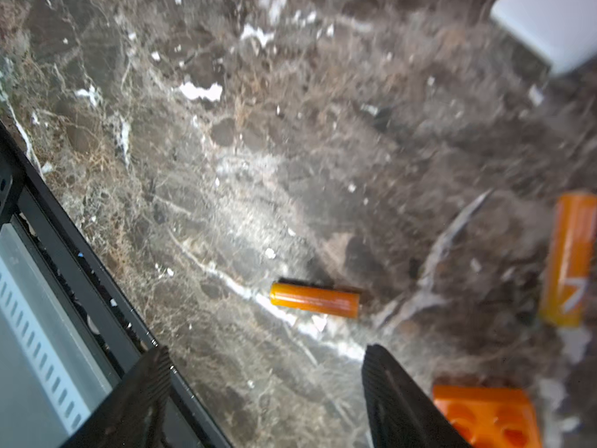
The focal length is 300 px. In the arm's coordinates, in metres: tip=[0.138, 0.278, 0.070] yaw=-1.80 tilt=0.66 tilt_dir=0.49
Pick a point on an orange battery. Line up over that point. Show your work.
Orange battery: pixel (578, 205)
Spot straight below the gripper: (310, 308)
Offset right in the picture ≈ 0.093 m
Offset up in the picture ≈ 0.046 m
Picture right, in the arm's axes = (cos(yaw), sin(yaw)) = (cos(-1.80), sin(-1.80)) = (-0.227, -0.974)
Picture up, in the arm's axes = (-sin(yaw), cos(yaw)) = (0.974, -0.227)
Move = offset right × picture right + offset up × picture up = 0.093 × (-0.227, -0.974) + 0.046 × (0.974, -0.227) = (0.024, -0.101) m
New position = tip + move = (0.138, 0.278) + (0.024, -0.101) = (0.162, 0.177) m
Length of the move = √(0.024² + (-0.101)²) = 0.104 m
Lined up to begin with (within 0.02 m)? 0.104 ≥ 0.02, so no
